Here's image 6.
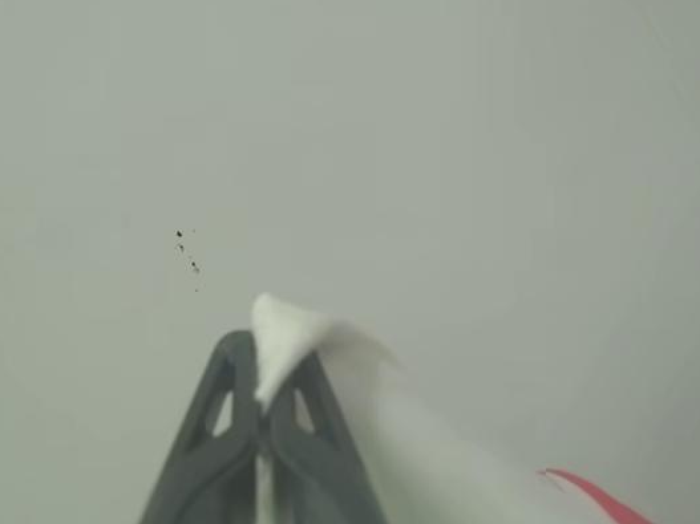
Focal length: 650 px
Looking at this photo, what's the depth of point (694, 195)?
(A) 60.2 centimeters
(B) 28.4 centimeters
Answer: A
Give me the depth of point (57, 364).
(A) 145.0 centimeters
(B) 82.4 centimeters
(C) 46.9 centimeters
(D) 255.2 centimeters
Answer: C
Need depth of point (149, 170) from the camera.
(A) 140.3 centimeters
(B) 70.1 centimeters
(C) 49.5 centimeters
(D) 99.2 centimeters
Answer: C
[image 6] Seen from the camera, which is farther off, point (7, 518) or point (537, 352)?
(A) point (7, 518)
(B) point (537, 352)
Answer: B
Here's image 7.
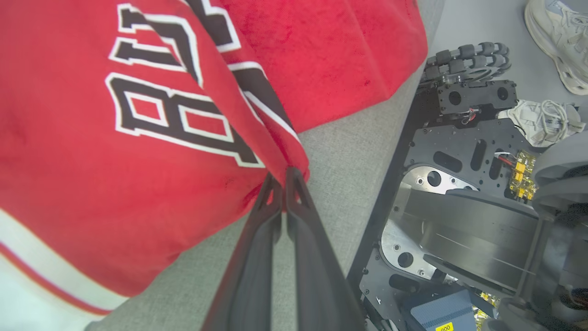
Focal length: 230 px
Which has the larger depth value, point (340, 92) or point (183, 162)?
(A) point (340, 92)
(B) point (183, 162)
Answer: A
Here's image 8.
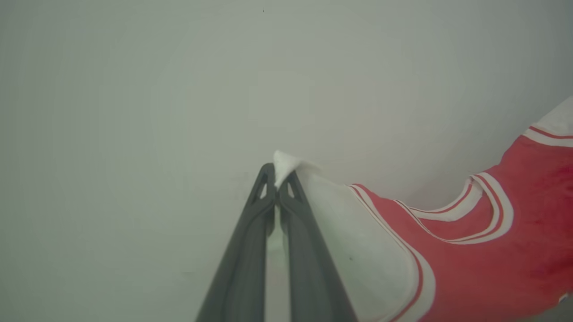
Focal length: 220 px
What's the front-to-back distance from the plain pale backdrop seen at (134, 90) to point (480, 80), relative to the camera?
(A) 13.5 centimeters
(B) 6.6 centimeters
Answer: B
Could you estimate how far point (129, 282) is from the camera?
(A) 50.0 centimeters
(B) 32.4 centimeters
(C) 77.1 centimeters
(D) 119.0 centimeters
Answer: B
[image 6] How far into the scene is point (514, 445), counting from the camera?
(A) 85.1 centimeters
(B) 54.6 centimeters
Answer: B
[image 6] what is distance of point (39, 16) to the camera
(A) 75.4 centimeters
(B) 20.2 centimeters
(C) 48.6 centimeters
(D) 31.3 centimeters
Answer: C
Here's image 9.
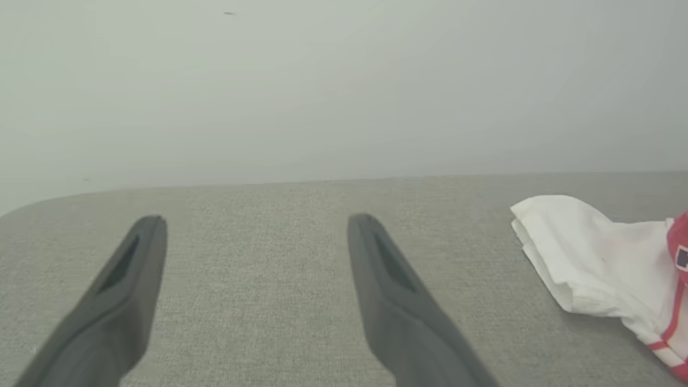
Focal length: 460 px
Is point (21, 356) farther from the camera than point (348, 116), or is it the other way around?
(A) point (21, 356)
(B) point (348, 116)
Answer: B
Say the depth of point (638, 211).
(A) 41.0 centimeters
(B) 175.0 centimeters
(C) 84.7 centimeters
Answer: A
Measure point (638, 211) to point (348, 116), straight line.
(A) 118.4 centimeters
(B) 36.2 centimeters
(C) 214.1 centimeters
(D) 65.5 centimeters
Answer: B
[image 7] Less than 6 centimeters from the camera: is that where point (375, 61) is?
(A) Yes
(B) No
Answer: B
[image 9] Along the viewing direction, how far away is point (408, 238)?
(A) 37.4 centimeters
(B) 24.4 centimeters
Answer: A
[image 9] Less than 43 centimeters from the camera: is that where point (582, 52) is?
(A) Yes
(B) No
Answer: B
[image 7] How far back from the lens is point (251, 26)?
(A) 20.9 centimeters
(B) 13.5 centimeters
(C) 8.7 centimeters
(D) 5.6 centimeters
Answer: B
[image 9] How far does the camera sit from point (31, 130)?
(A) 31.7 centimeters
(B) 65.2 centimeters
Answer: B
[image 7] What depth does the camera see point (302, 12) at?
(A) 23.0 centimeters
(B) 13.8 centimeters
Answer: B
